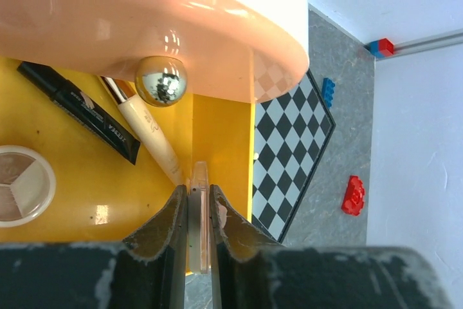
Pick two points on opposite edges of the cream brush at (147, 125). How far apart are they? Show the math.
Real size ~ 1.8 cm
Edges: (135, 134), (155, 121)
Size in the image = sqrt((155 - 135)**2 + (134 - 121)**2) = 24 px
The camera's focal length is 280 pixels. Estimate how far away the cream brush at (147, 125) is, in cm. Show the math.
Depth = focal length * real size / size in the image = 280 * 1.8 / 24 = 21.0 cm
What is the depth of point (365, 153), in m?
0.777
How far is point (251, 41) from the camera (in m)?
0.101
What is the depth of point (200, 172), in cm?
15.0
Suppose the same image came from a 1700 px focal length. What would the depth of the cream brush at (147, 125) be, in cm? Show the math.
Depth = focal length * real size / size in the image = 1700 * 1.8 / 24 = 127.5 cm
